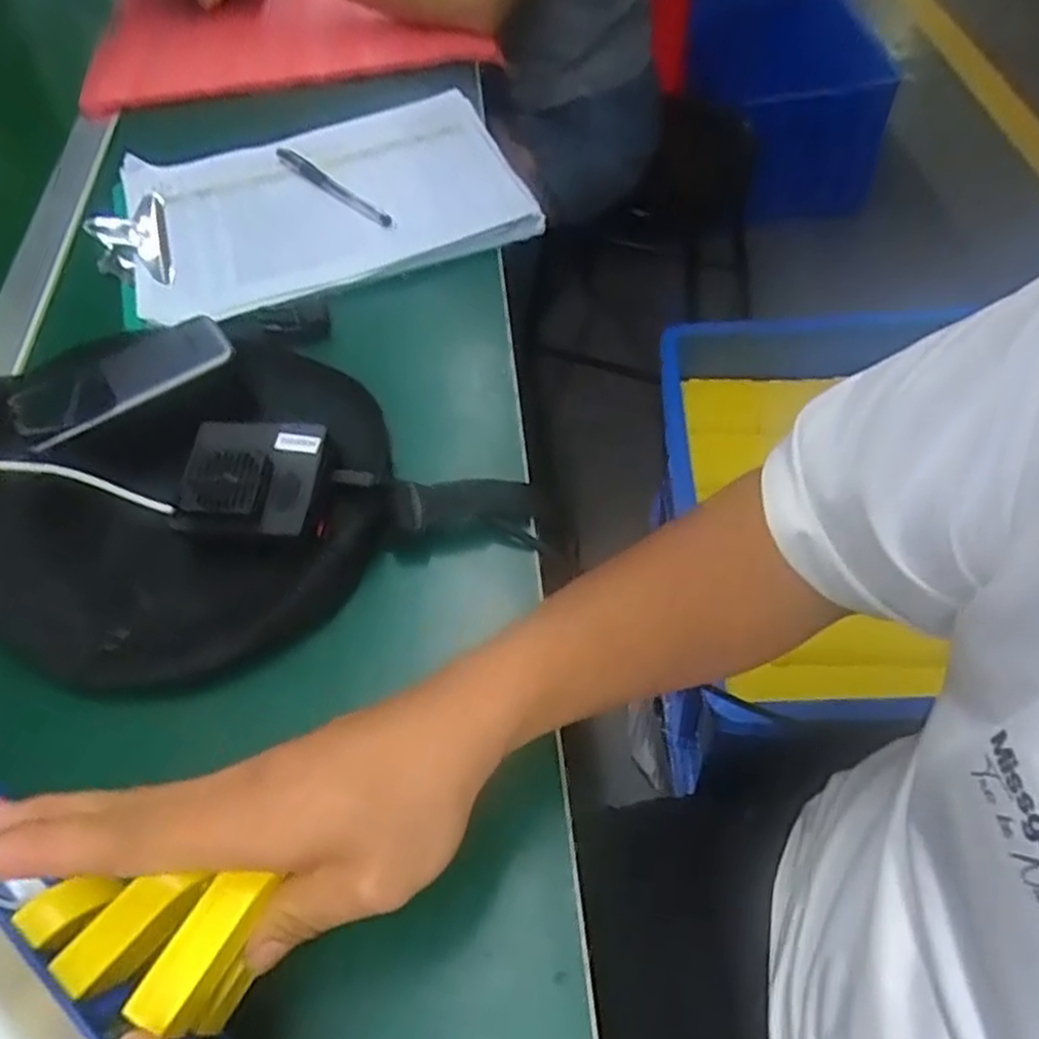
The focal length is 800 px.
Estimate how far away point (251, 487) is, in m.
0.442
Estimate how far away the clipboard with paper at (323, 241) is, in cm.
66.7
